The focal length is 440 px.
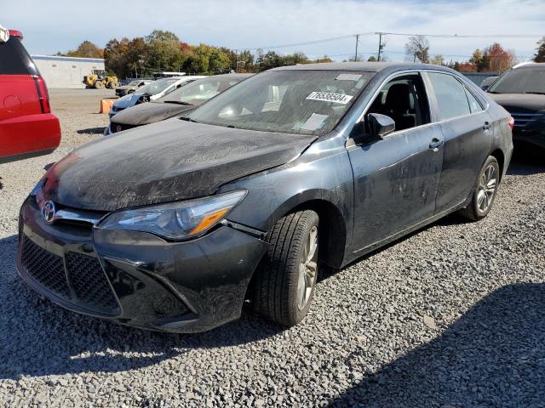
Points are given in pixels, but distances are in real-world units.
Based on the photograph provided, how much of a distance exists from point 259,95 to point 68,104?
25191mm

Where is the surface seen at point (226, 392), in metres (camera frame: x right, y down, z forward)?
(-0.23, 0.96, 2.25)

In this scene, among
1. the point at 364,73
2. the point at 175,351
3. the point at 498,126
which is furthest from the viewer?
the point at 498,126

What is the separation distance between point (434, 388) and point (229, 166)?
1.60 metres

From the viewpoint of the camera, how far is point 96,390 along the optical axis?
2.24m

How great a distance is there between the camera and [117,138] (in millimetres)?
3348

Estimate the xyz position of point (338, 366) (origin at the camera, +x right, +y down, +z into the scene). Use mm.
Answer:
(366, 903, 2455)

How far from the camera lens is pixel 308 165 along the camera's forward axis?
269 cm

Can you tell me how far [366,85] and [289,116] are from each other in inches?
24.6

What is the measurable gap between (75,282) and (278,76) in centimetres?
251

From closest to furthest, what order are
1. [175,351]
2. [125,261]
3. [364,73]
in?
[125,261], [175,351], [364,73]

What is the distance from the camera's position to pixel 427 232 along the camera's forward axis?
448 centimetres

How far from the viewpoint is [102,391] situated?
2240 millimetres

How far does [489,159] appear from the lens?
462 centimetres

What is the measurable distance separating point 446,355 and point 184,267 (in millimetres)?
1588

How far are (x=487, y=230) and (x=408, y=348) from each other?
7.93 ft

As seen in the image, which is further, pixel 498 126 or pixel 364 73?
pixel 498 126

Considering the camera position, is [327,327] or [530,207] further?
[530,207]

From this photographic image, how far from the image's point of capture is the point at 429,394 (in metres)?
2.25

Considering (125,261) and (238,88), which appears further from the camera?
(238,88)

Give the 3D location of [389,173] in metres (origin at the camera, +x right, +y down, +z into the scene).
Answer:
(0.85, -0.22, 3.21)

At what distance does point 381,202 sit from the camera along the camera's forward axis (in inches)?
125

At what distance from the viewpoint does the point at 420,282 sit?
135 inches
